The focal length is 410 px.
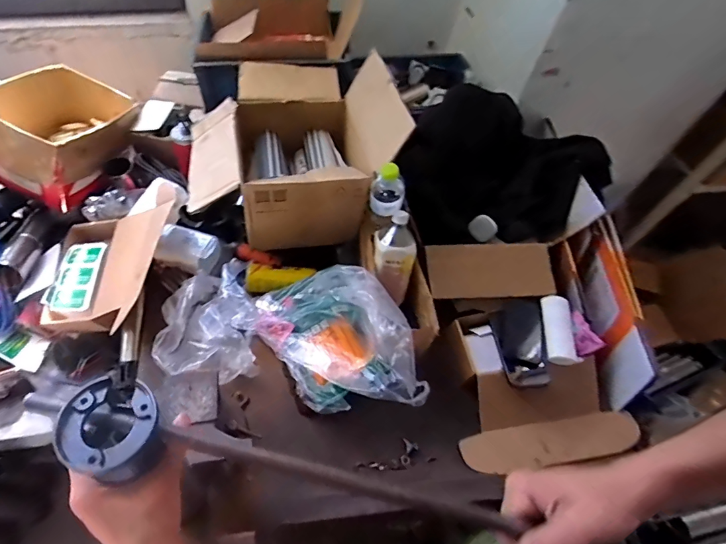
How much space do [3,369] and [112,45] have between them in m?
1.040

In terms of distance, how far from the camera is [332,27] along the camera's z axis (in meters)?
1.175

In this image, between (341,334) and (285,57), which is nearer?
(341,334)

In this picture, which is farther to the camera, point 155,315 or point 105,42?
point 105,42

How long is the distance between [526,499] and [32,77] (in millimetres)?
1451

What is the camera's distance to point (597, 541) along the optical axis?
1.084 feet

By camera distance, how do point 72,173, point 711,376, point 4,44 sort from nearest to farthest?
1. point 72,173
2. point 4,44
3. point 711,376

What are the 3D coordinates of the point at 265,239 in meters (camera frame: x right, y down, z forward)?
(-0.215, -0.071, 0.866)

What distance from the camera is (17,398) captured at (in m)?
0.841

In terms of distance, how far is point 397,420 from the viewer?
824 millimetres

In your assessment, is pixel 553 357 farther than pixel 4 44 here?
No

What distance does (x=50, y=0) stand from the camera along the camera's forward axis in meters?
1.191

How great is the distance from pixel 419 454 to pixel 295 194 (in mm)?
562

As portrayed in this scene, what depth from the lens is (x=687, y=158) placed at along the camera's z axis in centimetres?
172.3

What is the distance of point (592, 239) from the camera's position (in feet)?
3.236

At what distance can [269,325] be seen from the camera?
2.776 ft

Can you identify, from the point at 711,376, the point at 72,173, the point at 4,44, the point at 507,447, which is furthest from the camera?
the point at 711,376

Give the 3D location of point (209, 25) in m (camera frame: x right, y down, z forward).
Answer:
(-0.456, -0.729, 1.154)

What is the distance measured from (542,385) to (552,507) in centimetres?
54.2

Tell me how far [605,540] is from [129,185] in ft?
3.794

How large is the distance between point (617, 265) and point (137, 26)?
147.5 cm

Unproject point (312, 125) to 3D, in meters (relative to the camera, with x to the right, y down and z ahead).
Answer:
(-0.129, -0.364, 1.002)

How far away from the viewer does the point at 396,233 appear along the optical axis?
820 millimetres
